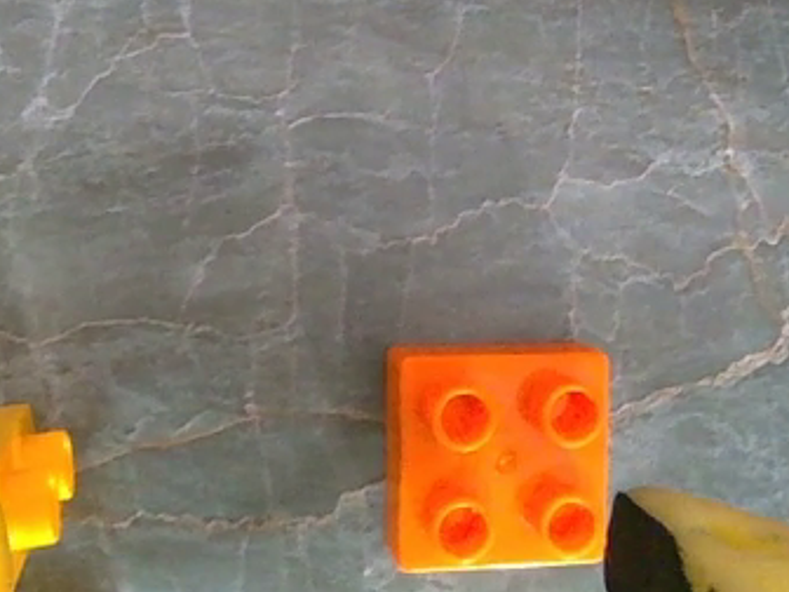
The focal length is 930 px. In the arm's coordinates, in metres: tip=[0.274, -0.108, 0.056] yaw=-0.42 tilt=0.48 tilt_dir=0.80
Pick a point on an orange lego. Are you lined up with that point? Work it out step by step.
Orange lego: at (498, 431)
Where the gripper would land: (248, 430)
Gap right in the picture ≈ 0.035 m
Gap up in the picture ≈ 0.001 m
Picture right, in the arm's axes = (cos(yaw), sin(yaw)) = (cos(-0.42), sin(-0.42)) = (0.913, -0.408)
Picture up, in the arm's axes = (-sin(yaw), cos(yaw)) = (0.408, 0.913)
Move = gap right × picture right + gap up × picture up = 0.035 × (0.913, -0.408) + 0.001 × (0.408, 0.913) = (0.032, -0.013) m
Target = tip + move = (0.274, -0.108) + (0.032, -0.013) = (0.306, -0.121) m
Length of the move = √(0.032² + (-0.013)²) = 0.035 m
Lined up (within 0.02 m)? 0.035 ≥ 0.02, so no
